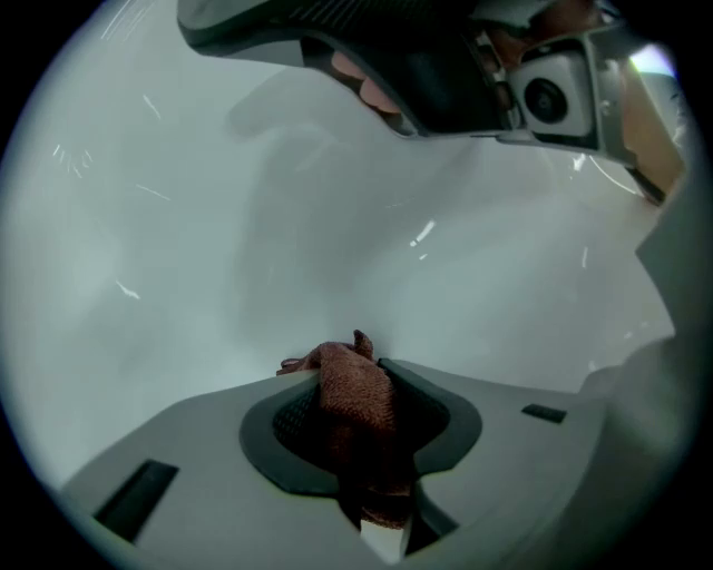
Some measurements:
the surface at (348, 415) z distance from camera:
7 cm
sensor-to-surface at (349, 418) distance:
7 cm
